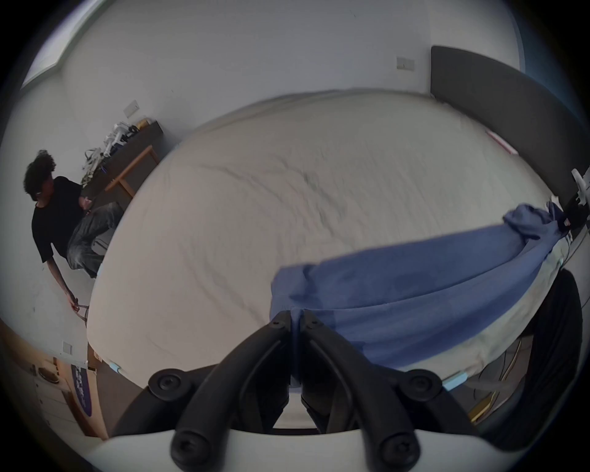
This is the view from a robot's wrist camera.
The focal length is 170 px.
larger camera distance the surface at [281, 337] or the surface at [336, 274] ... The surface at [336, 274]
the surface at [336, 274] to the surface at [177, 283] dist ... 28.3 centimeters
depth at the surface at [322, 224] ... 28.5 centimeters
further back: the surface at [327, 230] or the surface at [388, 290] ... The surface at [327, 230]
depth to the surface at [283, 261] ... 26.0 centimeters
